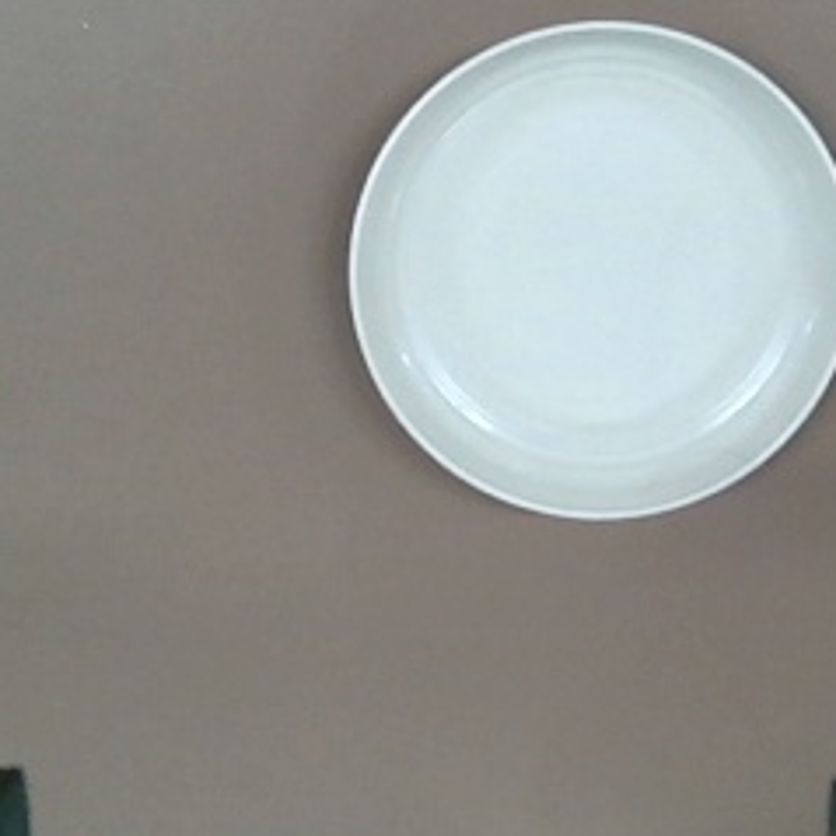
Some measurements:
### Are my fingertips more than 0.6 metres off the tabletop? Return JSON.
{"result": false}

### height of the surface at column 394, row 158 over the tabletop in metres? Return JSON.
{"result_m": 0.020}

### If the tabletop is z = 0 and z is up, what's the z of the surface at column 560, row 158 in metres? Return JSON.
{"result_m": 0.000}

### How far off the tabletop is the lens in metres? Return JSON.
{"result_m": 0.545}

